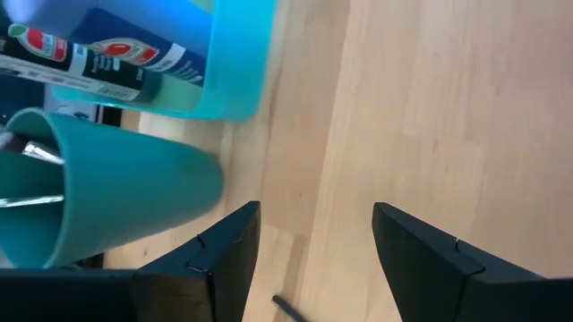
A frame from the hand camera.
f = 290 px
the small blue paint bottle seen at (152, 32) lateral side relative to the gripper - left
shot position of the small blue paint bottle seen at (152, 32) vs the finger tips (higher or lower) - higher
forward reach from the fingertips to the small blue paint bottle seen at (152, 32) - 0.070 meters
